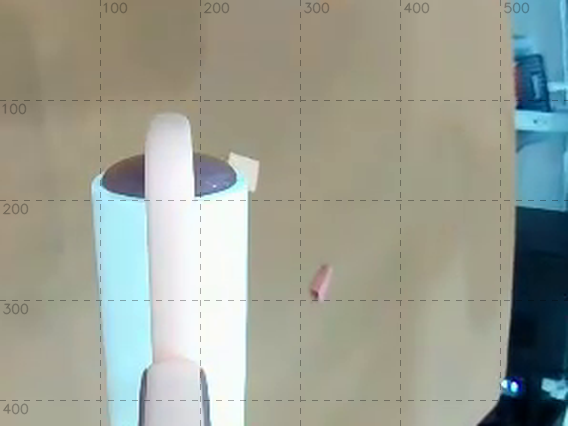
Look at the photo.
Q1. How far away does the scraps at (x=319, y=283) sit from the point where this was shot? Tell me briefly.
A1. That's 19.2 inches.

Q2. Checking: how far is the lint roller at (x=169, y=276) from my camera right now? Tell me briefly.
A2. About 6.0 inches.

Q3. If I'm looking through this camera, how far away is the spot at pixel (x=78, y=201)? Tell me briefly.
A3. Depth: 12.4 inches.

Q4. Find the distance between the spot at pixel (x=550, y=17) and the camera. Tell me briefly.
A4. Maybe 161.4 inches.

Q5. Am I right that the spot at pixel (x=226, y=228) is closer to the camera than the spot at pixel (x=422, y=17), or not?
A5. Yes.

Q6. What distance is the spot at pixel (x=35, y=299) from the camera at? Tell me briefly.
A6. I'd estimate 11.8 inches.

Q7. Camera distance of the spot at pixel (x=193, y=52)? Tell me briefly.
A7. Around 14.7 inches.

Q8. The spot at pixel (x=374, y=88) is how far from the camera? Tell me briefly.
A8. It's about 21.0 inches away.

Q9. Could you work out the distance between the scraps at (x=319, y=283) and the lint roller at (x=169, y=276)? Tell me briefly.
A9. About 13.4 inches.

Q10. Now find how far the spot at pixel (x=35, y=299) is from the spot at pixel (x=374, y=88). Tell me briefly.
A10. Close to 12.9 inches.

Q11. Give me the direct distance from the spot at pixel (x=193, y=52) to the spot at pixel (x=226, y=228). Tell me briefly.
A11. Around 8.5 inches, point to point.

